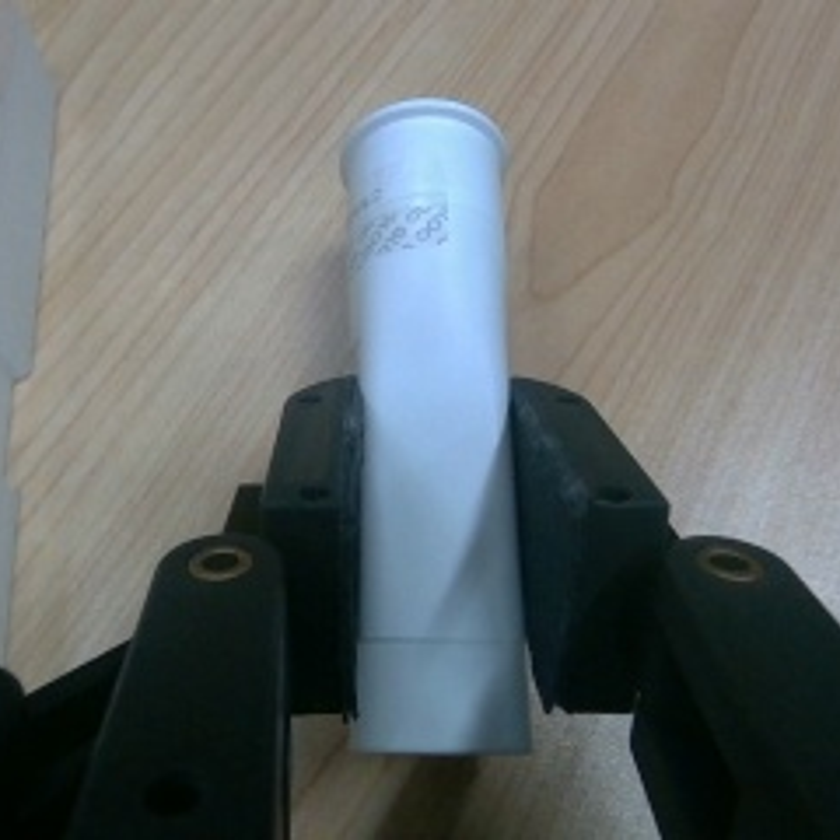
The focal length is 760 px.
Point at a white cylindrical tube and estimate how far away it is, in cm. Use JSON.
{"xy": [439, 652], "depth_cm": 8.5}
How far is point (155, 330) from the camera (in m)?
0.137
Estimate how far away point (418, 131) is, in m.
0.108
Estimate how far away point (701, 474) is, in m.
0.118
